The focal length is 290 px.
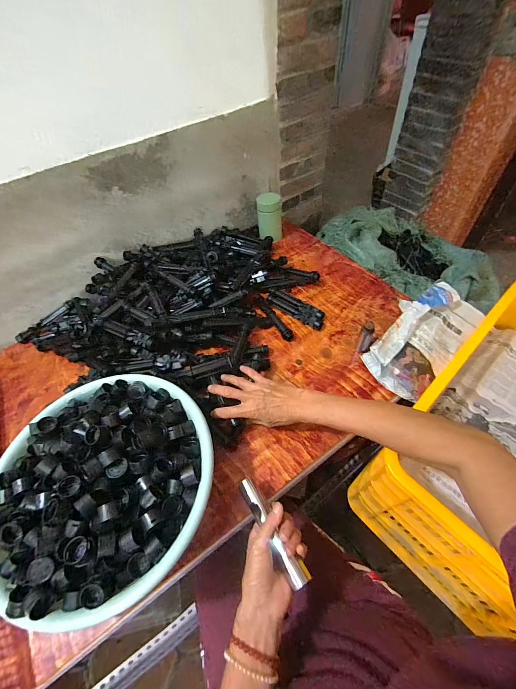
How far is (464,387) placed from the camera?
2.111ft

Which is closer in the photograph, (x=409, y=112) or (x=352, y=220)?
(x=352, y=220)

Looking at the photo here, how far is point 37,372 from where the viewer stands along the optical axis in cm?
62.4

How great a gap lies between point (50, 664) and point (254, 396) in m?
0.415

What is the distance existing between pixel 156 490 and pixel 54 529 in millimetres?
117

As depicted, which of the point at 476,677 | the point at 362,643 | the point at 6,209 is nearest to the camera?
the point at 476,677

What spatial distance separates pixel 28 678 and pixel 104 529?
0.223m

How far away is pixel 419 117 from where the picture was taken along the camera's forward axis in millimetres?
1326

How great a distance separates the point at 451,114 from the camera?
1241 mm

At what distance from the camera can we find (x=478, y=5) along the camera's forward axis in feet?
3.306

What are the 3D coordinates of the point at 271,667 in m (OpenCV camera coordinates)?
(0.014, 0.336, 0.304)

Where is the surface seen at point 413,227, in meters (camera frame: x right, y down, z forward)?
(0.568, -0.428, 1.068)

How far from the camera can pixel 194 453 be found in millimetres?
410

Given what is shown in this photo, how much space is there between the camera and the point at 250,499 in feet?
1.350

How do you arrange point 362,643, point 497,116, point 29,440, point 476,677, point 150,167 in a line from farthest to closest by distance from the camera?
point 497,116 → point 150,167 → point 29,440 → point 362,643 → point 476,677

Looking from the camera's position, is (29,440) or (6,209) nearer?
(29,440)

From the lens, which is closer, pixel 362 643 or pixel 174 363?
pixel 362 643

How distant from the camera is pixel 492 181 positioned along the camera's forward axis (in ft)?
4.434

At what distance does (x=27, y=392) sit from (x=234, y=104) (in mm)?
756

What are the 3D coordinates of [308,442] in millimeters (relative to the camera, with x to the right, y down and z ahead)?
(86, 167, 497)

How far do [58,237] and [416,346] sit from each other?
74.6cm

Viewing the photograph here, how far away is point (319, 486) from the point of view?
1.002 meters

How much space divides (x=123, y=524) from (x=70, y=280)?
1.833 ft
